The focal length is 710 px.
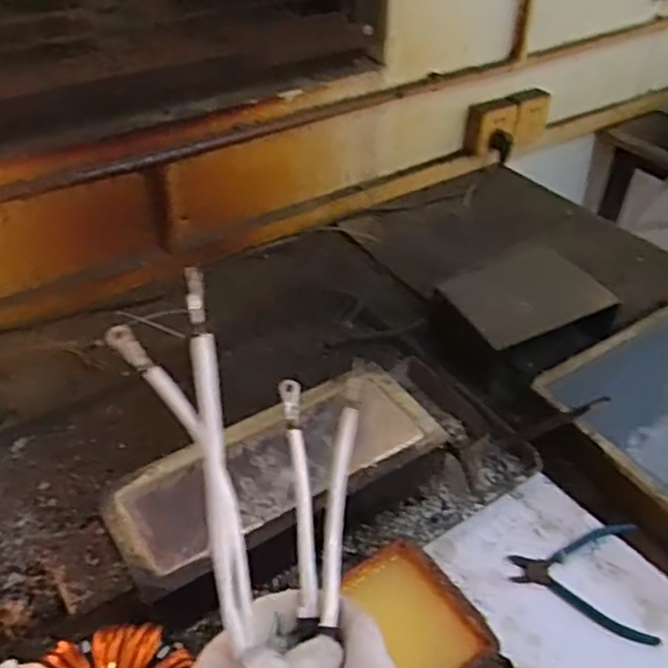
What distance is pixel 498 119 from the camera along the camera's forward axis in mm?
1349

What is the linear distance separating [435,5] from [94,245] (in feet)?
2.200

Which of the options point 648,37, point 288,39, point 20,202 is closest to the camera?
point 20,202

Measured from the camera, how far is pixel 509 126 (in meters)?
1.361

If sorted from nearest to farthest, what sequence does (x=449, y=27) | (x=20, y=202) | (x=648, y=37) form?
(x=20, y=202) → (x=449, y=27) → (x=648, y=37)

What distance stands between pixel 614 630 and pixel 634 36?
1245 mm

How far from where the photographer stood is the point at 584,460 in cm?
86.0

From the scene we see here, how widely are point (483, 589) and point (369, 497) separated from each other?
148mm

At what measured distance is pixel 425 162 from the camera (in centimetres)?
133.6

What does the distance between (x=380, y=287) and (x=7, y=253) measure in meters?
0.542

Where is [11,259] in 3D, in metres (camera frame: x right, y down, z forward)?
(-0.459, -0.106, 1.011)

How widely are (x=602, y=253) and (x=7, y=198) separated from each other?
36.20 inches

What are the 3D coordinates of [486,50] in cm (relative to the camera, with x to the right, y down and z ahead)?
(27.0, -50.2, 125.6)

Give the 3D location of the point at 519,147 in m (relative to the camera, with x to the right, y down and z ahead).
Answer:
(0.373, -0.376, 1.429)

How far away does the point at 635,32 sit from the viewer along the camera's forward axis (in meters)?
1.462

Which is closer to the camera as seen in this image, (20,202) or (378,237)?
(20,202)

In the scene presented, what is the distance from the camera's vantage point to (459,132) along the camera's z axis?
1340 millimetres

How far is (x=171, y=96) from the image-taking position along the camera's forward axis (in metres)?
1.005

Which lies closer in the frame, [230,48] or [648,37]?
[230,48]

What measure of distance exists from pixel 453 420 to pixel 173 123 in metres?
0.573

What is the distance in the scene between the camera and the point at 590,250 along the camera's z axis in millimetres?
1199

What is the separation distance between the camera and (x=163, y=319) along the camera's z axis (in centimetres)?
103.0

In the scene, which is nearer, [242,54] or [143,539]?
[143,539]
